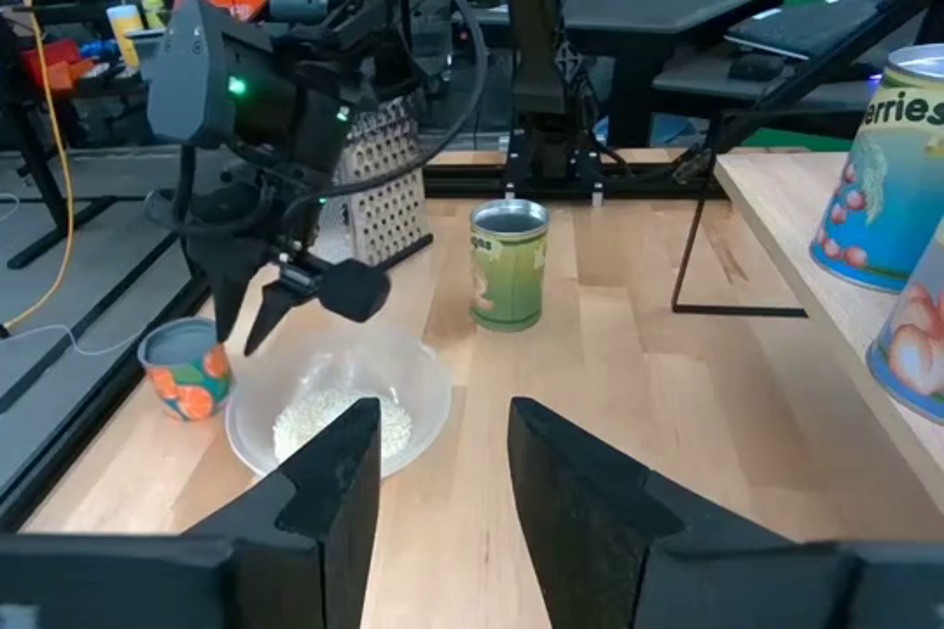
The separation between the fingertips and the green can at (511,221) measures 0.410 meters.
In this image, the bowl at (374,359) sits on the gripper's left.
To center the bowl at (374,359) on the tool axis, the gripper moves 0.024 meters left and 0.129 meters down.
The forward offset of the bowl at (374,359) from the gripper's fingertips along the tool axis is 0.321 meters.
